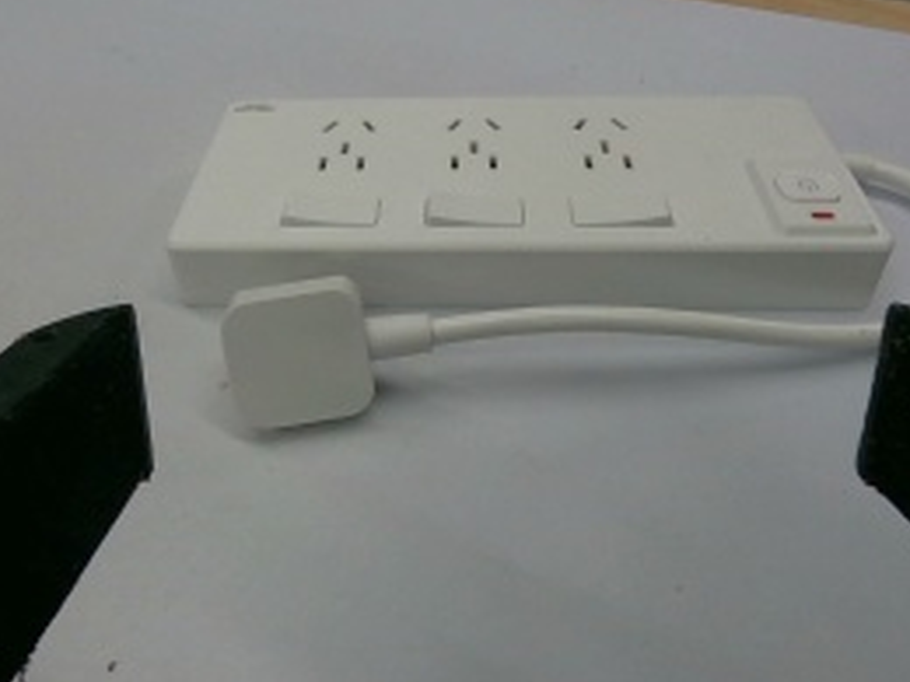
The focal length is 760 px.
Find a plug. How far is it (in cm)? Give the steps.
Location: (295, 354)
Opposite edges: (285, 283), (309, 421)
Span in the image = sqrt((309 - 285)^2 + (421 - 283)^2) = 140 px
Actual span ≈ 3.7 cm
Distance = focal length * actual span / span in the image = 760 * 3.7 / 140 = 20.1 cm
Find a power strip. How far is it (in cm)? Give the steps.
Location: (474, 201)
Opposite edges: (187, 202), (866, 202)
Span in the image = 866 - 187 = 679 px
Actual span ≈ 20.7 cm
Distance = focal length * actual span / span in the image = 760 * 20.7 / 679 = 23.2 cm
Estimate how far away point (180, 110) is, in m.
0.329
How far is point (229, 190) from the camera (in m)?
0.244
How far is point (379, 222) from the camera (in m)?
0.229
